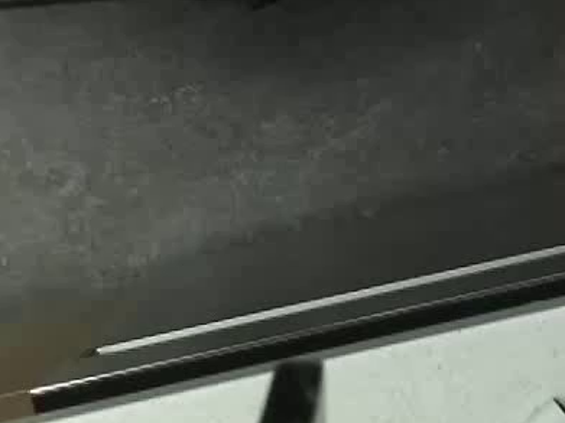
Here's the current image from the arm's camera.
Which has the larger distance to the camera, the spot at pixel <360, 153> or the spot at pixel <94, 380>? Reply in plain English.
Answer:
The spot at pixel <360, 153>.
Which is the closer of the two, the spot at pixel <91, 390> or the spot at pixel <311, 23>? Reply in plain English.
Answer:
It's the spot at pixel <91, 390>.
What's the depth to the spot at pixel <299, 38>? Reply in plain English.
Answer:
It's 1.54 meters away.
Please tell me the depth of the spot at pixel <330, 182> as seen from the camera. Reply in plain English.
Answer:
It's about 1.55 meters away.
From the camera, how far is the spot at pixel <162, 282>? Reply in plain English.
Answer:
It's roughly 1.58 meters from the lens.
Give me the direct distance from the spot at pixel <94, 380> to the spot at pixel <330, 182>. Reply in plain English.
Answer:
0.90 meters or so.
